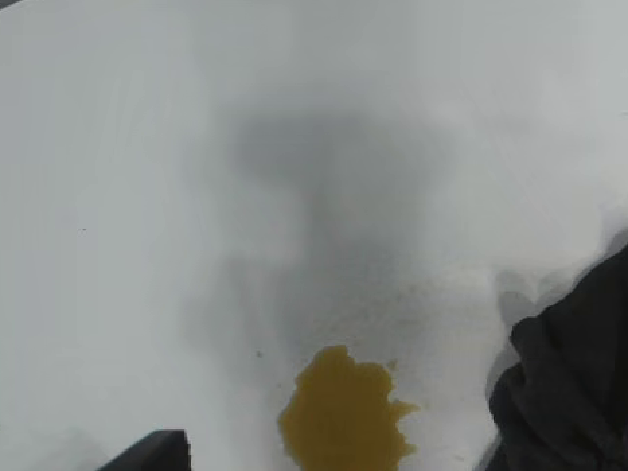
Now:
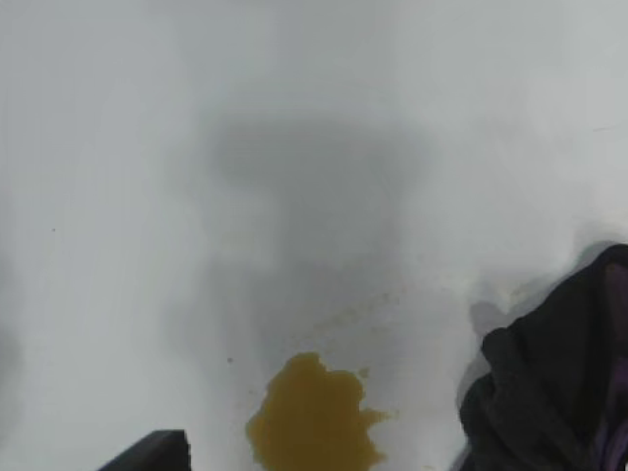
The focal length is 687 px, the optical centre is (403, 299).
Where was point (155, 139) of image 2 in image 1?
[179, 135]
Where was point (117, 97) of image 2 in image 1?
[140, 95]
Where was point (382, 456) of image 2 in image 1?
[412, 448]
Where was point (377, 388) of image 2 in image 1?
[406, 380]
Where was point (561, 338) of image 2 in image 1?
[592, 326]
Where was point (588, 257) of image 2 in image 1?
[618, 244]
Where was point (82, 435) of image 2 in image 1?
[115, 430]
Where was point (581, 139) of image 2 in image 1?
[609, 123]
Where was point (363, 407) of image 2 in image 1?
[392, 399]
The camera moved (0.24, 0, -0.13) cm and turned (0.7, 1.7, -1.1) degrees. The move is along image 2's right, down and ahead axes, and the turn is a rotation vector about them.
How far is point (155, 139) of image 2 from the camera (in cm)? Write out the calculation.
In image 1: (179, 135)
Lens distortion: small
Corrected for the turn = (179, 135) rotated by (-0.7, -1.7, 1.1) degrees = (160, 138)
Parallax in x = 160 - 155 = 5 px, too small to triangulate
Estimated depth ~ 33.9 cm
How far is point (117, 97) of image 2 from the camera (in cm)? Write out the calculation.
In image 1: (140, 95)
Lens distortion: small
Corrected for the turn = (140, 95) rotated by (-0.7, -1.7, 1.1) degrees = (121, 97)
Parallax in x = 121 - 117 = 4 px, too small to triangulate
Estimated depth ~ 35.0 cm
